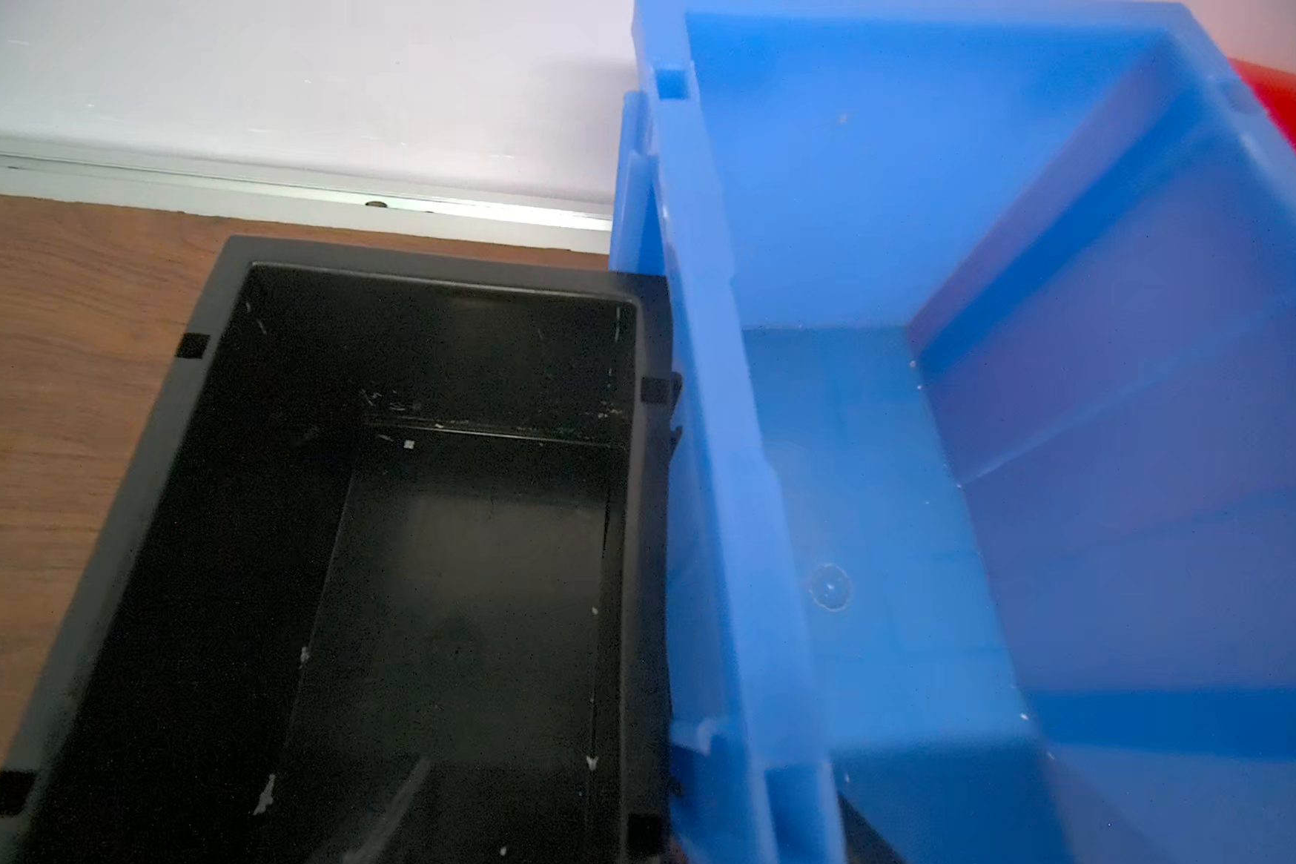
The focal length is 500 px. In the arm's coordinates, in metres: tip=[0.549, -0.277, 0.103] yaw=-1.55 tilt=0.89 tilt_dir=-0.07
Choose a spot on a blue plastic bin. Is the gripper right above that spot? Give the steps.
Blue plastic bin: at (971, 217)
Going straight down, the gripper lands at: (575, 747)
Error right in the picture ≈ 0.143 m
Error up in the picture ≈ 0.169 m
Picture right, in the arm's axes = (cos(yaw), sin(yaw)) = (cos(-1.55), sin(-1.55)) = (0.021, -1.000)
Picture up, in the arm's axes = (-sin(yaw), cos(yaw)) = (1.000, 0.021)
Move = error right × picture right + error up × picture up = 0.143 × (0.021, -1.000) + 0.169 × (1.000, 0.021) = (0.172, -0.139) m
New position = tip + move = (0.549, -0.277) + (0.172, -0.139) = (0.721, -0.416) m
Length of the move = √(0.172² + (-0.139)²) = 0.221 m
Lined up (within 0.02 m)? 0.221 ≥ 0.02, so no
